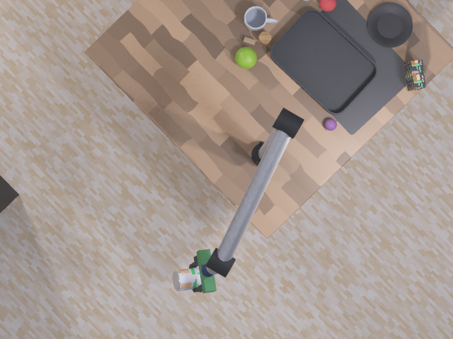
Seen from the camera, the cylinder at [265, 38] lies at a depth of 481cm.
Seen from the camera, the mug at [257, 18] lies at a depth of 487cm.
The z-distance from the camera to the box at [415, 75] is 471cm.
Of pixel [231, 246] and pixel [27, 58], nearest the camera position is pixel [231, 246].
The scene depth at the plate at [390, 25] is 487cm.
A string stretched from the box at [415, 75] to the mug at [257, 18] would measure 56cm.
